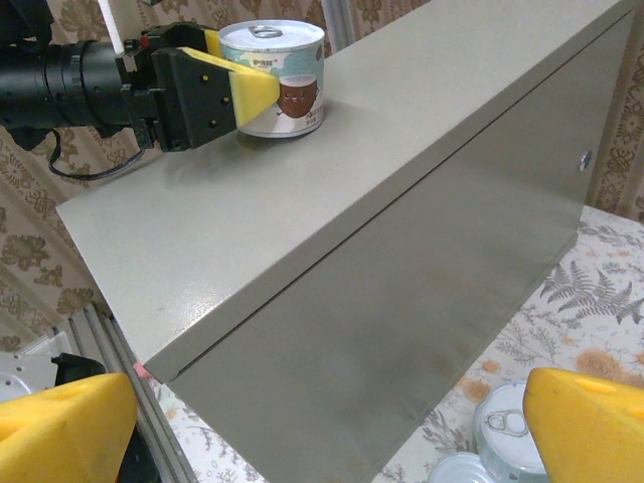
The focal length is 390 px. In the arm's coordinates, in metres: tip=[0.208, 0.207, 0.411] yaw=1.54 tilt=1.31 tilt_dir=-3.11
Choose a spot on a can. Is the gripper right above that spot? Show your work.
Can: pixel (285, 49)
Going straight down, the gripper lands at: (363, 466)
Error right in the picture ~ -0.020 m
Error up in the picture ~ 0.227 m
Picture right, in the arm's axes = (cos(yaw), sin(yaw)) = (cos(1.54), sin(1.54)) = (0.031, 1.000)
Picture up, in the arm's axes = (-sin(yaw), cos(yaw)) = (-1.000, 0.031)
Move = error right * picture right + error up * picture up = -0.020 * (0.031, 1.000) + 0.227 * (-1.000, 0.031) = (-0.228, -0.013) m
New position = tip + move = (0.208, 0.207) + (-0.228, -0.013) = (-0.020, 0.194) m
Distance to move = sqrt((-0.228)**2 + (-0.013)**2) = 0.228 m
Lined up (within 0.02 m)? 0.228 >= 0.02, so no
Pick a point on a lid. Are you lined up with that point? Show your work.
Lid: pixel (258, 35)
Going straight down, the gripper lands at: (363, 466)
Error right in the picture ~ -0.040 m
Error up in the picture ~ 0.257 m
Picture right, in the arm's axes = (cos(yaw), sin(yaw)) = (cos(1.54), sin(1.54)) = (0.031, 1.000)
Picture up, in the arm's axes = (-sin(yaw), cos(yaw)) = (-1.000, 0.031)
Move = error right * picture right + error up * picture up = -0.040 * (0.031, 1.000) + 0.257 * (-1.000, 0.031) = (-0.258, -0.032) m
New position = tip + move = (0.208, 0.207) + (-0.258, -0.032) = (-0.050, 0.175) m
Distance to move = sqrt((-0.258)**2 + (-0.032)**2) = 0.260 m
Lined up (within 0.02 m)? 0.260 >= 0.02, so no
